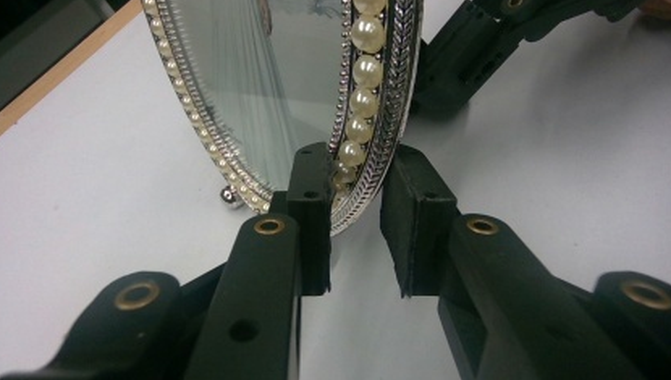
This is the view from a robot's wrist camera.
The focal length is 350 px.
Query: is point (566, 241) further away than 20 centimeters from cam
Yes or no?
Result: no
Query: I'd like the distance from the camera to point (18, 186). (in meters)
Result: 0.238 meters
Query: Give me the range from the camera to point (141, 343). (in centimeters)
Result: 5.0 centimeters
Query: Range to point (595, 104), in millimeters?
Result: 160 millimeters
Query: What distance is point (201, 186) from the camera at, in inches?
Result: 7.7 inches
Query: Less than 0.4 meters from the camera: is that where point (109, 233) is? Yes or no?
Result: yes
